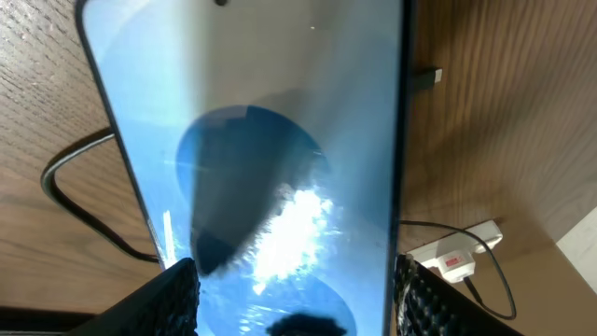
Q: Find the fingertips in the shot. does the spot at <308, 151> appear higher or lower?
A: higher
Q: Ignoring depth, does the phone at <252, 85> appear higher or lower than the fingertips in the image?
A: higher
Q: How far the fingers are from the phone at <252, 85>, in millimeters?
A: 61 mm
